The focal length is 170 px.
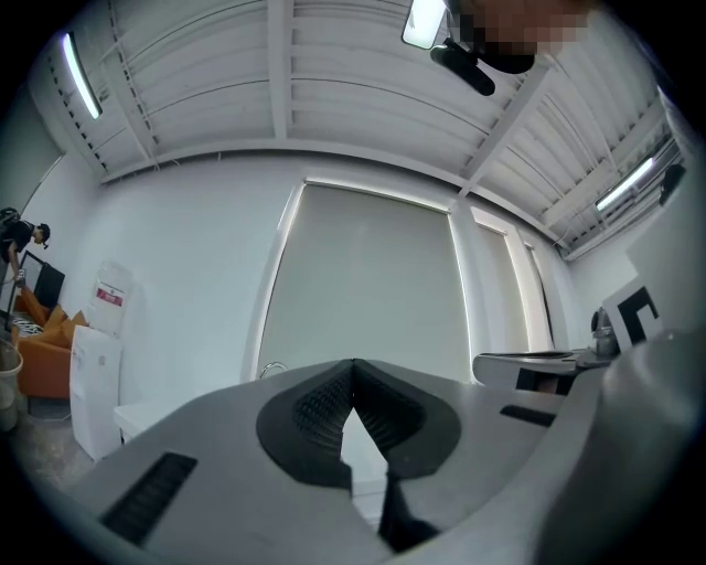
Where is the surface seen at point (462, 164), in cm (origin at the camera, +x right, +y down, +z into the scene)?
(117.3, -123.3, 137.0)

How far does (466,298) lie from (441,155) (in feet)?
4.681

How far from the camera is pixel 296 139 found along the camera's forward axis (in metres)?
1.186

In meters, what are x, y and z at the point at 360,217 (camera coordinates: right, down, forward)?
(0.068, -0.544, 1.386)

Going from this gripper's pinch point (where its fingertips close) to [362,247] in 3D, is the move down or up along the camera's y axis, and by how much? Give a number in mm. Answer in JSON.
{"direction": "up", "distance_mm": 311}

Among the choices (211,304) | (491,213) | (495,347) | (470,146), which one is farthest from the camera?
(491,213)

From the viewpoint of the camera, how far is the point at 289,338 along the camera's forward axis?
3.157 ft

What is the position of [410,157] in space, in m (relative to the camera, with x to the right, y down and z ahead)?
(0.564, -1.193, 1.345)

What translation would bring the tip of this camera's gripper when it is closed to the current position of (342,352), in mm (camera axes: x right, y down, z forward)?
(-68, 389, 869)

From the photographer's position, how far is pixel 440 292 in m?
1.240

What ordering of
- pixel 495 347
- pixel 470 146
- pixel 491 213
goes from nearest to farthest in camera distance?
pixel 495 347, pixel 470 146, pixel 491 213

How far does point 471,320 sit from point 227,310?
5.575ft

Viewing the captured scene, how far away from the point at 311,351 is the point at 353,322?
12.50 inches

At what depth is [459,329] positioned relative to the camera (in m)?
1.152

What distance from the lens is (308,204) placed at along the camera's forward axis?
136.0 centimetres

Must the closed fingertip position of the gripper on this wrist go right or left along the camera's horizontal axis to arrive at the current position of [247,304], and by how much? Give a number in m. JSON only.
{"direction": "left", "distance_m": 0.584}

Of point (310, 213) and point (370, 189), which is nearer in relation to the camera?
point (310, 213)

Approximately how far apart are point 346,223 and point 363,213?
199 mm

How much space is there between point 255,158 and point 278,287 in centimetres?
137.4

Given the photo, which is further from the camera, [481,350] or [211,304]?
[481,350]

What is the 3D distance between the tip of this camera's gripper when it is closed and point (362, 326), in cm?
97.9

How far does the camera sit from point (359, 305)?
3.629 feet

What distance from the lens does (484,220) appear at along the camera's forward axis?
162.8cm

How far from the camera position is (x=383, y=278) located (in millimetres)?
1206

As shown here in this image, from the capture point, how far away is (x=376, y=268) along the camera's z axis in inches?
48.31

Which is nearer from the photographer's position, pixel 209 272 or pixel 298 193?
pixel 209 272

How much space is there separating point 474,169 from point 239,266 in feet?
7.214
